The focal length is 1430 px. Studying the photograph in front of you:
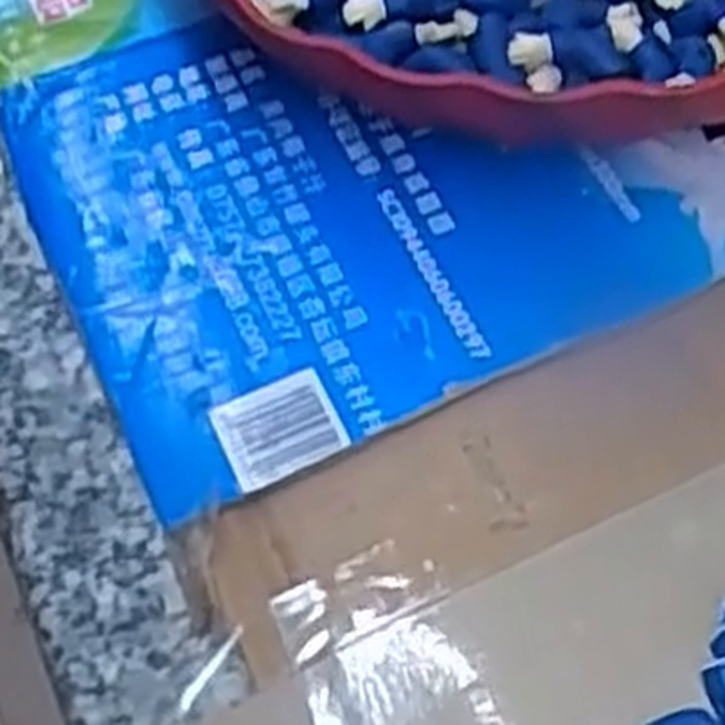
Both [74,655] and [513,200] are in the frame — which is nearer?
[74,655]

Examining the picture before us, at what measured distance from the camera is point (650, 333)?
34.1 cm

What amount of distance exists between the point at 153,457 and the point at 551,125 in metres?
0.120

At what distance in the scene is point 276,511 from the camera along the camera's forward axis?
1.071ft

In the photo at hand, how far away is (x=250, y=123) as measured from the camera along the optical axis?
1.262 feet

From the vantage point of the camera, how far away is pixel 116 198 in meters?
0.373

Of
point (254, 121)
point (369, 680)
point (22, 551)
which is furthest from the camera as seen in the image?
point (254, 121)

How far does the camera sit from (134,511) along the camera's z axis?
1.104 feet

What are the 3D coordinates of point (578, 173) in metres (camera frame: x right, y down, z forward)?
(0.055, -0.048, 0.360)

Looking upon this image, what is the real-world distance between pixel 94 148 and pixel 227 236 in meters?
0.048

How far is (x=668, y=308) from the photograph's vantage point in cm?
34.4

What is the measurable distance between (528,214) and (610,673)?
122 millimetres

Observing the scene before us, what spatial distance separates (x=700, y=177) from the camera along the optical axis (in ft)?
1.186

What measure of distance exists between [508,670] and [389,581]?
0.032 m

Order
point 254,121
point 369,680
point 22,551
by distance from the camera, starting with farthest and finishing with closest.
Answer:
point 254,121
point 22,551
point 369,680

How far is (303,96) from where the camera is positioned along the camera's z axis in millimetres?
383

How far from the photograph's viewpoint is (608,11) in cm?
35.9

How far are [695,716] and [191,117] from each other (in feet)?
0.671

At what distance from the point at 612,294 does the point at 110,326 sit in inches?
4.81

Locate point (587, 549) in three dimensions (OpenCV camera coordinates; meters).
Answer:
(0.049, 0.041, 0.311)

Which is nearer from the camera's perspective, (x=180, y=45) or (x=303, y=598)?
(x=303, y=598)

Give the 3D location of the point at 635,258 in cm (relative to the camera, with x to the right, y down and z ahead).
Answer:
(6.8, -2.6, 35.0)

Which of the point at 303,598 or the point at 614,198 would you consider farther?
the point at 614,198
